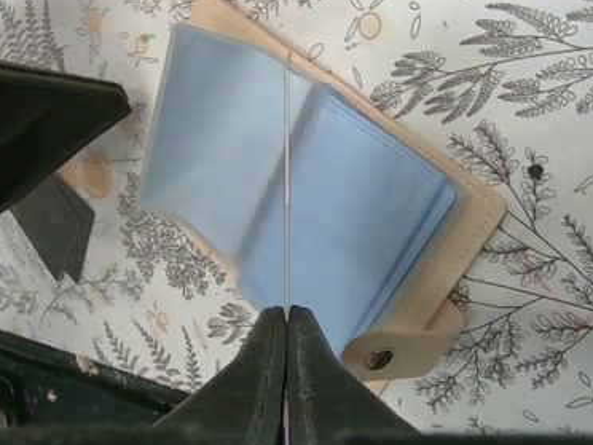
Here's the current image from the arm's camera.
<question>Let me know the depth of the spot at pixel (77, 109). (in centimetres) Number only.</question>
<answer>28.4</answer>
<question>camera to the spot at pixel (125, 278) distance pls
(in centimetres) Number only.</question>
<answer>34.8</answer>
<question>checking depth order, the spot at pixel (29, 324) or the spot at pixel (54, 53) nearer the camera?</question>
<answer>spot at pixel (54, 53)</answer>
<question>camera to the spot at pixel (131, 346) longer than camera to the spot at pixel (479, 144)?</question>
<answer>Yes.</answer>
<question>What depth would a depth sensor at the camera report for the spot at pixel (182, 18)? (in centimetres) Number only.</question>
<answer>28.7</answer>
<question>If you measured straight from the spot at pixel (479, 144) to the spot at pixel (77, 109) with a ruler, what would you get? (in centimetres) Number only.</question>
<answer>17.9</answer>
